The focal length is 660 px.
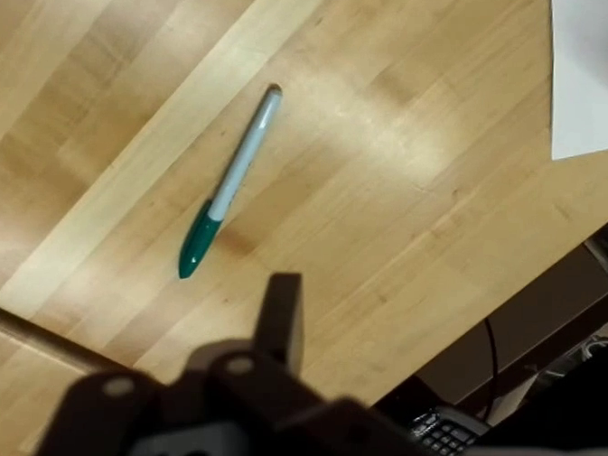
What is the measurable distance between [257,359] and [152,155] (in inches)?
11.72

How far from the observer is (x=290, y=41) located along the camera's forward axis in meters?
0.36

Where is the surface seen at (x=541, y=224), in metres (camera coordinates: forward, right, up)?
(0.449, 0.165, 0.003)

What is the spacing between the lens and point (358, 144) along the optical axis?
1.317 ft

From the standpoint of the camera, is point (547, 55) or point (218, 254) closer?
point (547, 55)

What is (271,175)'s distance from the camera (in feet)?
1.34

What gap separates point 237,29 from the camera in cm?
35.7

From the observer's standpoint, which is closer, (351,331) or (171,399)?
(171,399)

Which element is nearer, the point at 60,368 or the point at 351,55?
the point at 351,55

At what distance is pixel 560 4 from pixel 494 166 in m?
0.10

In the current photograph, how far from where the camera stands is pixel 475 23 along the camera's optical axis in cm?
36.6

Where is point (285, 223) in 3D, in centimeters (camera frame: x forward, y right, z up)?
(43.1, -1.1, 0.3)

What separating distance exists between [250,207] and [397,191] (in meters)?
0.09

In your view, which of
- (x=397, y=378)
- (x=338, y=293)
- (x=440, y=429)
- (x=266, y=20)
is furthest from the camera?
(x=440, y=429)

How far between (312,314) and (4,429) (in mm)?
246

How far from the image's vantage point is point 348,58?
0.37m

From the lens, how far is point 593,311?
1413 millimetres

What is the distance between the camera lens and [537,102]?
0.40m

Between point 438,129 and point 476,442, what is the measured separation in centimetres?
61.2

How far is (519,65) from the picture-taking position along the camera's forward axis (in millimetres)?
382

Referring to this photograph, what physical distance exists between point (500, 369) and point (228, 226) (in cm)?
122.2

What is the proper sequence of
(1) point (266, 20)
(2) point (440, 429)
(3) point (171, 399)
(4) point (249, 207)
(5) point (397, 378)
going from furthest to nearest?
1. (2) point (440, 429)
2. (5) point (397, 378)
3. (4) point (249, 207)
4. (1) point (266, 20)
5. (3) point (171, 399)

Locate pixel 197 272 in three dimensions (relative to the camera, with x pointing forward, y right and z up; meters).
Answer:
(0.447, -0.070, -0.029)
